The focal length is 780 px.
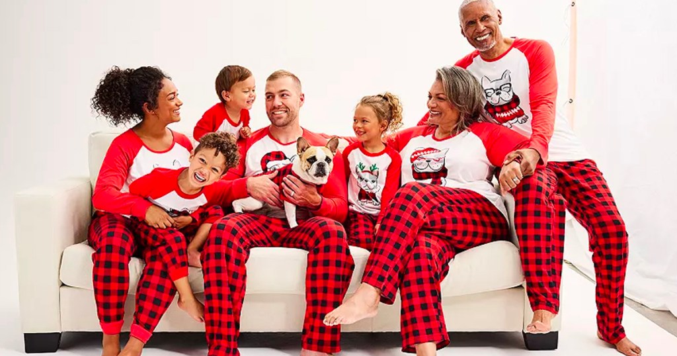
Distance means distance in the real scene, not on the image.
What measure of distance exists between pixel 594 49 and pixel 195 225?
95.8 inches

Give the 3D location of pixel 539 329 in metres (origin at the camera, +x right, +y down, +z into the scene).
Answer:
(0.67, 0.51, 2.59)

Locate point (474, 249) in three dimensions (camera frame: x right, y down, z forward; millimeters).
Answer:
(480, 251, 2742)

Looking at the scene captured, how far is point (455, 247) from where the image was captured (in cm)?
274

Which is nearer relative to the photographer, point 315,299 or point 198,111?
point 315,299

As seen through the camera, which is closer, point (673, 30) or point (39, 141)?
point (673, 30)

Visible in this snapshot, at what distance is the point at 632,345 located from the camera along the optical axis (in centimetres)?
280

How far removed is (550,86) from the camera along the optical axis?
9.41ft

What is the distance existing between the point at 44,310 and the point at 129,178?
550 mm

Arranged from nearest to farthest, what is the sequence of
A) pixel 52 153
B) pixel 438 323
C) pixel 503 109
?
1. pixel 438 323
2. pixel 503 109
3. pixel 52 153

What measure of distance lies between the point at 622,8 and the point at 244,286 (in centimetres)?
243

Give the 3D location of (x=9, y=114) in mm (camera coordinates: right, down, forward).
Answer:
(-1866, -358, 4406)

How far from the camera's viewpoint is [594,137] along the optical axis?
164 inches

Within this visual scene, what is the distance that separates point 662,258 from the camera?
3.55 m

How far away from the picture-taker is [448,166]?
2.86m

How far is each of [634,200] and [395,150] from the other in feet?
4.66

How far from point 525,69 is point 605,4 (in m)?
1.39

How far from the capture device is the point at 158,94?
2902 millimetres

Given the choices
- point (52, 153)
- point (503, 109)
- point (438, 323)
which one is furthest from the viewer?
point (52, 153)

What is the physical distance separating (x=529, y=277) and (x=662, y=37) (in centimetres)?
152

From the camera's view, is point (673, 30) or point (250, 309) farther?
point (673, 30)

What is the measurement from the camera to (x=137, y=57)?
4406 millimetres

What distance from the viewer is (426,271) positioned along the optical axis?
253 cm
